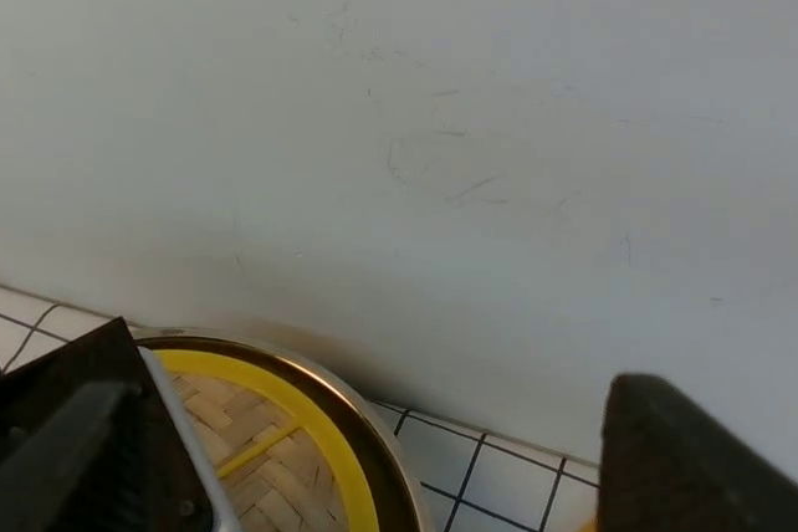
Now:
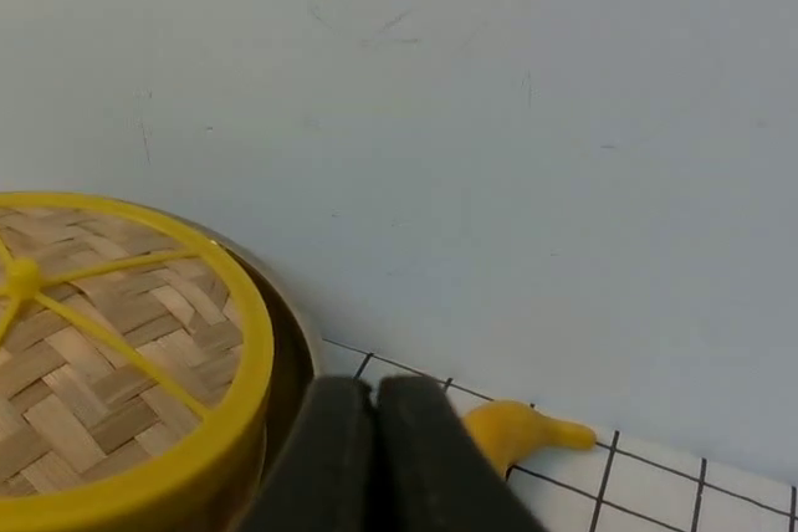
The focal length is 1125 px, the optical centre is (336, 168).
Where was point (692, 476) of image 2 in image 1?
out of view
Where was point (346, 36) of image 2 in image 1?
[428, 194]
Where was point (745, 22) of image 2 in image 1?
out of view
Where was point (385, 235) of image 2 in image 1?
[489, 347]
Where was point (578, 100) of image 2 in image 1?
[682, 261]
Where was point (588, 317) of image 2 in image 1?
hidden
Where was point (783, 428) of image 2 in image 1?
out of view
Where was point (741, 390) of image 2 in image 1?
out of view
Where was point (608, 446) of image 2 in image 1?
out of view
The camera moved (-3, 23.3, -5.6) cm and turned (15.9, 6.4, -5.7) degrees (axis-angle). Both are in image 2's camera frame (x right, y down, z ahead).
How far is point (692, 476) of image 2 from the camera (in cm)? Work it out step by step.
Match in image 1: out of view, so can't triangulate
Depth by eye ~ 61.5 cm
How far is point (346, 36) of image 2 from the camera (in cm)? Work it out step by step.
Match in image 1: (428, 194)
Lens distortion: small
Without the rotation = (428, 194) rotated by (-15.9, -6.4, 5.7) degrees = (284, 519)
Shift in y = 519 - 36 = 483 px
Pixels from centre = 519 - 168 = 351 px
Depth = (focal length * move down - pixels from centre * move ahead) / shift = (1125 * 23.3 - 351 * (-5.6)) / 483 = (26212.5 - (-1965.6)) / 483 = 28178.1 / 483 = 58.3 cm
